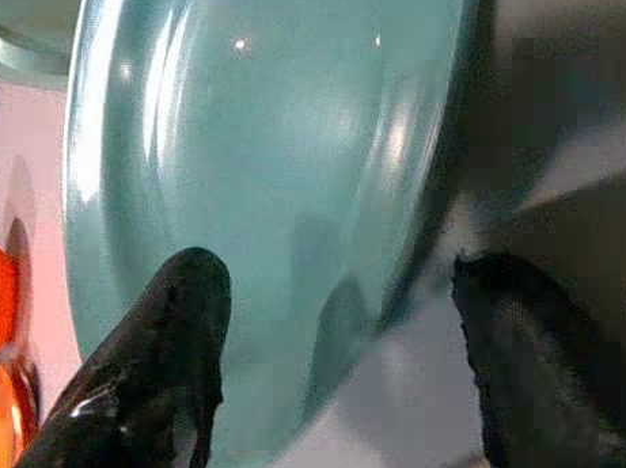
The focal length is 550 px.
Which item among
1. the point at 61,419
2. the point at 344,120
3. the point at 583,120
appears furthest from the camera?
the point at 344,120

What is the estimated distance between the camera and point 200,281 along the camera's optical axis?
0.286 feet

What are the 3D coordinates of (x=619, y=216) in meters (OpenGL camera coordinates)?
(0.046, 0.003, -0.084)

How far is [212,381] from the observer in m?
0.078

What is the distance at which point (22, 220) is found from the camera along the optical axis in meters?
0.462

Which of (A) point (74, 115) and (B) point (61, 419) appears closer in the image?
(B) point (61, 419)

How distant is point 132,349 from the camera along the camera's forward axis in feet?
0.229

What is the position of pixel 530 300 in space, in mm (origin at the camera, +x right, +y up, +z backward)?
(31, -9, -79)

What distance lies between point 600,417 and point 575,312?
0.054ft

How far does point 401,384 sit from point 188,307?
1.95 inches

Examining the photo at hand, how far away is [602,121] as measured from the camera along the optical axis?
8.6cm

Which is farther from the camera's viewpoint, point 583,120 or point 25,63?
point 25,63

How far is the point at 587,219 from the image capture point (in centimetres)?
8.8

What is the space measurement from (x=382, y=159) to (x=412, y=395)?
0.047 m

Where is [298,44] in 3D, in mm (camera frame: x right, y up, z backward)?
(-4, 51, -145)

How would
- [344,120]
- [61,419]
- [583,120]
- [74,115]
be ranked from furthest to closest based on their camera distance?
[74,115]
[344,120]
[583,120]
[61,419]

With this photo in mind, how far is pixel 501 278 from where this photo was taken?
0.280 ft

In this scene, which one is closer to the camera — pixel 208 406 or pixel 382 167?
pixel 208 406

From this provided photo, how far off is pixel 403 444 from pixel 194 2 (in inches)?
6.51

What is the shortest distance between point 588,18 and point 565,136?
0.019 metres

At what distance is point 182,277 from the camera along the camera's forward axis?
0.284 feet

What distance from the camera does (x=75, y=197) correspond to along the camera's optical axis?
22.5 cm
